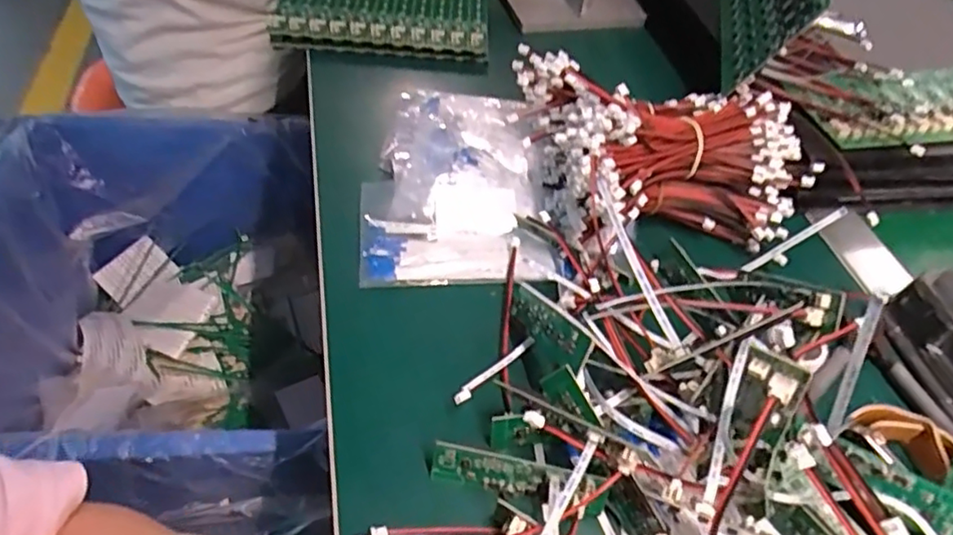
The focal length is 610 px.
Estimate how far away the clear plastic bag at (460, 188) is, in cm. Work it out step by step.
Opposite edges: (359, 260), (561, 262)
True size: about 13.7 cm
Size in pixels = sqrt((561 - 359)^2 + (262 - 260)^2) = 202 px
Depth = focal length * true size / size in pixels = 610 * 13.7 / 202 = 41.4 cm
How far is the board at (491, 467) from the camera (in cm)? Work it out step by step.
Opposite edges: (433, 448), (566, 476)
True size: about 6.5 cm
Size in pixels = sqrt((566 - 433)^2 + (476 - 448)^2) = 136 px
Depth = focal length * true size / size in pixels = 610 * 6.5 / 136 = 29.2 cm
